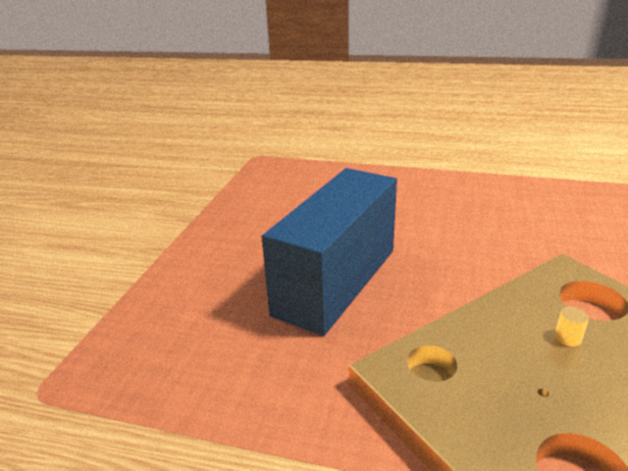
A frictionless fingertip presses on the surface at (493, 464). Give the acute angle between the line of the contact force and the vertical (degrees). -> 0 degrees
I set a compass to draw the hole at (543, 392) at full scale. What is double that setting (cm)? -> 0.5 centimetres
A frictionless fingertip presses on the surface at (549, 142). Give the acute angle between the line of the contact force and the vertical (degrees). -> 0 degrees
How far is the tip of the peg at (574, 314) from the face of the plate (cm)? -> 1.5 centimetres
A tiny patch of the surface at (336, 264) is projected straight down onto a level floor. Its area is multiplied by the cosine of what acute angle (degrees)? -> 90 degrees
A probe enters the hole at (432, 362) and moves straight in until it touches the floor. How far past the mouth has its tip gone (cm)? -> 1.2 centimetres
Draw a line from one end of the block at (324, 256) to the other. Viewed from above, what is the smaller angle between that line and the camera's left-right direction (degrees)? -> 60 degrees
